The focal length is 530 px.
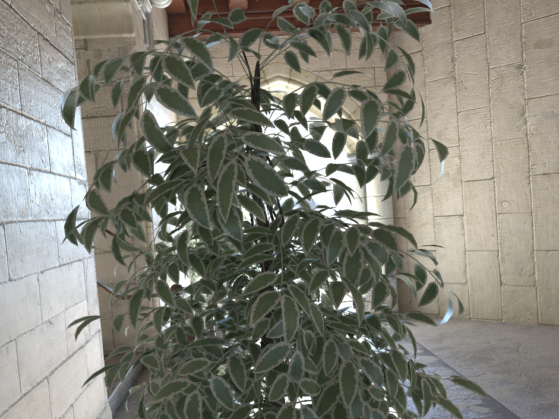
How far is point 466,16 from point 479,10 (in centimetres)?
13

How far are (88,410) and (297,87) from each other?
13.8 ft

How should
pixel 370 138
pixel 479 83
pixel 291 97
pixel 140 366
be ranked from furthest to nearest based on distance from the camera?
1. pixel 479 83
2. pixel 140 366
3. pixel 370 138
4. pixel 291 97

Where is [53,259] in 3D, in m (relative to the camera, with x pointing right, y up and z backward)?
(-0.64, -0.14, -1.49)

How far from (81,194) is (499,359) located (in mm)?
3269

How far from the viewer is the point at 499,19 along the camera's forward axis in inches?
193

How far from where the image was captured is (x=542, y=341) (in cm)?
421

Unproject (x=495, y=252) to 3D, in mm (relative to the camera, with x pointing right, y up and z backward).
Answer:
(2042, -409, -4980)

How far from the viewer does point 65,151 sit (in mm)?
1691

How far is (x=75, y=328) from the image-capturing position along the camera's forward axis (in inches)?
63.7

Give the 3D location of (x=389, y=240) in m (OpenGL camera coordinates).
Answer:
(0.15, -0.04, -0.73)

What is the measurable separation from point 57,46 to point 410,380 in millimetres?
1472

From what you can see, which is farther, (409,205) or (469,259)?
(409,205)

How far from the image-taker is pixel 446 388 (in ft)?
10.8

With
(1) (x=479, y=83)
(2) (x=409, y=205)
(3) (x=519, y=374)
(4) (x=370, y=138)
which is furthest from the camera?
(2) (x=409, y=205)

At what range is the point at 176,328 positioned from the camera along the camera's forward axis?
0.94 metres

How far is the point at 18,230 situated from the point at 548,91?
15.2 ft

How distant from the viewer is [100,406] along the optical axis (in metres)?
1.80

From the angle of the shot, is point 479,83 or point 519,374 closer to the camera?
point 519,374

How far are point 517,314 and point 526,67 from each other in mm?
2230

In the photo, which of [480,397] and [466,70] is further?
[466,70]

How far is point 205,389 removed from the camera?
86cm

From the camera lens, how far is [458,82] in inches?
203
